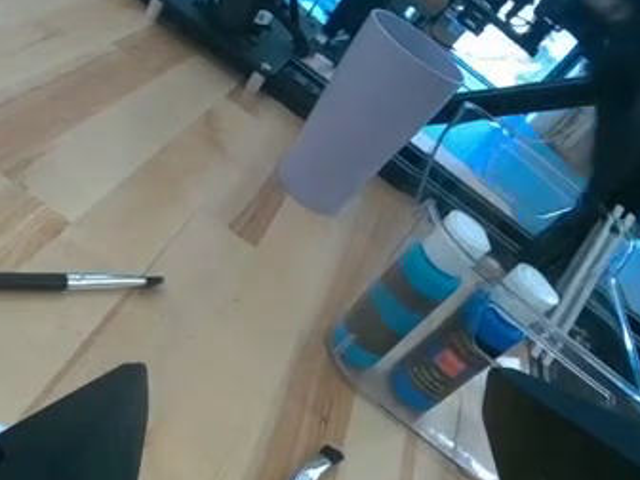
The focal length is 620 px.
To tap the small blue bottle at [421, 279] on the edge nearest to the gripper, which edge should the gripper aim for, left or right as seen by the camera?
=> left
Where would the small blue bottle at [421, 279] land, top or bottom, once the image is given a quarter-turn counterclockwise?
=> top
